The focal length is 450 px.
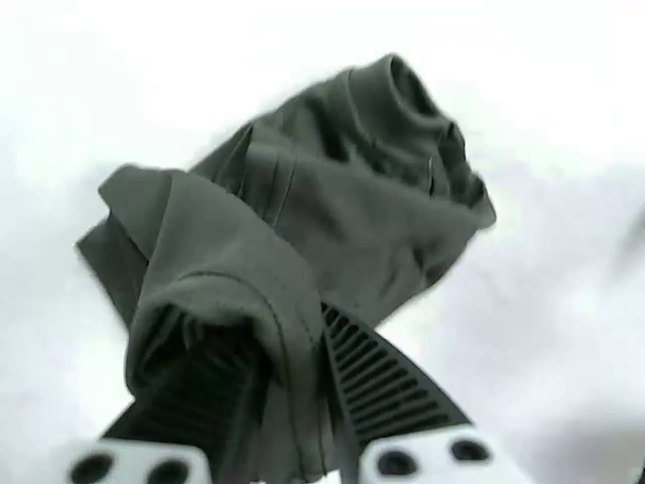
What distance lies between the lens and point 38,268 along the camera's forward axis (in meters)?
0.242

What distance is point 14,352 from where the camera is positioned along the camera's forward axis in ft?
0.818

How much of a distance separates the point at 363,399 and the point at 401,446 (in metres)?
0.016

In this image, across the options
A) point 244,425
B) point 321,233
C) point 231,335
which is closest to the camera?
point 244,425

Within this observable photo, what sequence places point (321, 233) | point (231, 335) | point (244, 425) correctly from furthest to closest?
1. point (321, 233)
2. point (231, 335)
3. point (244, 425)

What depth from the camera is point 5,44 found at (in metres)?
0.226

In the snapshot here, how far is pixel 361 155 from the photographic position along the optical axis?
21.3cm

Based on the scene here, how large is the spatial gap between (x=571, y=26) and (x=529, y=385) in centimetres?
18.3

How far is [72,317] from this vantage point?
24.5 centimetres

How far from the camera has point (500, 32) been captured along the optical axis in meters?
0.219

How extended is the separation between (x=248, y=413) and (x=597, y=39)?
23.5 centimetres

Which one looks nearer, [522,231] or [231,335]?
[231,335]

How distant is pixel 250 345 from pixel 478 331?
0.171 metres

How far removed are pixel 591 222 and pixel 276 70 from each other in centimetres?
17.6

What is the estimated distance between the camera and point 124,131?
231mm

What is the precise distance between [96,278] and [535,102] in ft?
0.793

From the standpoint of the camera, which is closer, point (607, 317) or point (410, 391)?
point (410, 391)

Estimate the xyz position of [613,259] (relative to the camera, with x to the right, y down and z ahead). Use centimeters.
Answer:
(15.0, 0.9, 23.5)

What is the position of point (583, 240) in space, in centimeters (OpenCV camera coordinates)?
(13.3, -0.1, 23.4)

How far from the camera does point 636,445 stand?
0.251 m

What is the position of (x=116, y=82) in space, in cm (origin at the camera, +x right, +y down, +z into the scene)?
(-10.2, -7.9, 22.7)

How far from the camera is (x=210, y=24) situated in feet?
0.730
